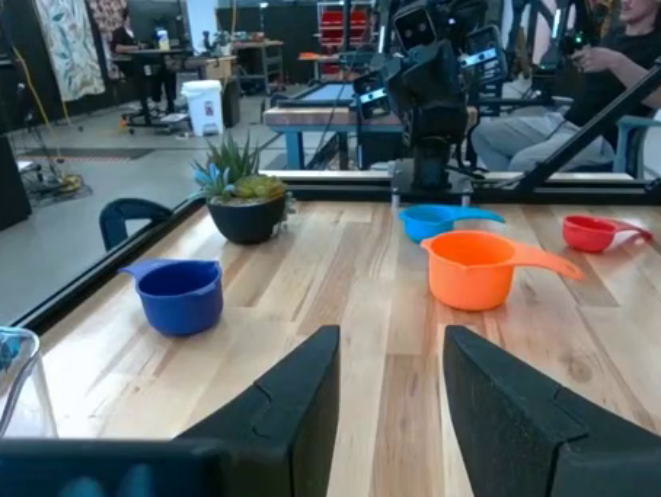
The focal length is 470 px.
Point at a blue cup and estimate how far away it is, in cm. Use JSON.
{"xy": [182, 311], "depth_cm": 41.1}
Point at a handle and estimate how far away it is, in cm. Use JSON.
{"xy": [532, 255], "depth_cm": 43.5}
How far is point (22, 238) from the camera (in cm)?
292.9
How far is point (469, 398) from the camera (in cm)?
8.9
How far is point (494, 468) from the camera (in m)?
0.078
